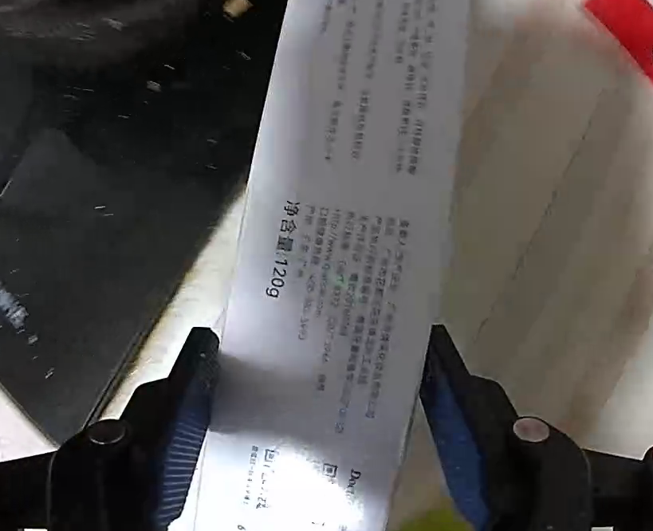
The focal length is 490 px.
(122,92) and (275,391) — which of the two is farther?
(122,92)

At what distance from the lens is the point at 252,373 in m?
0.110

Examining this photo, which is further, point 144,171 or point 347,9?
point 144,171

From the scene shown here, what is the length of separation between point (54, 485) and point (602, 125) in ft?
0.660

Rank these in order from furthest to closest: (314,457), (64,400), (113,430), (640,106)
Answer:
1. (64,400)
2. (640,106)
3. (314,457)
4. (113,430)

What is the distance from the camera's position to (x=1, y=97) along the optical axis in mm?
195

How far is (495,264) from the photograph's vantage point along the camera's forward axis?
168 millimetres

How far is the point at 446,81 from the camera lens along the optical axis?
10.7cm

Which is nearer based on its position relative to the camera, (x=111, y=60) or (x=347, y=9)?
(x=347, y=9)

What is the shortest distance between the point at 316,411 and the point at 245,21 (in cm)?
15.3

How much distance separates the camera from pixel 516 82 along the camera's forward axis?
0.167 metres

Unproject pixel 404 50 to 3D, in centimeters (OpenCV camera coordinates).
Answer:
(1.9, -5.2, 10.9)

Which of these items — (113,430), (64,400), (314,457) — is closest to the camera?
(113,430)

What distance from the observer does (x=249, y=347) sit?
11.1 centimetres

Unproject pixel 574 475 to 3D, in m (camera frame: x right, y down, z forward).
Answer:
(0.039, 0.035, 0.066)

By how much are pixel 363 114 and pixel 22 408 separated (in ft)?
0.649

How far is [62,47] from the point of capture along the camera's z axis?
190 mm

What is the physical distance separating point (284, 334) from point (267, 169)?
38 millimetres

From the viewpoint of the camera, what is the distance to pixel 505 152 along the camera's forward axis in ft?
0.549

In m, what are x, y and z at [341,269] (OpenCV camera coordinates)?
(0.003, 0.001, 0.108)

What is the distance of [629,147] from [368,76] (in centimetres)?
12.1

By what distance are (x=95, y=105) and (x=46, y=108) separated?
1.16 inches

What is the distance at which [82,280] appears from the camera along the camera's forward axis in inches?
7.30
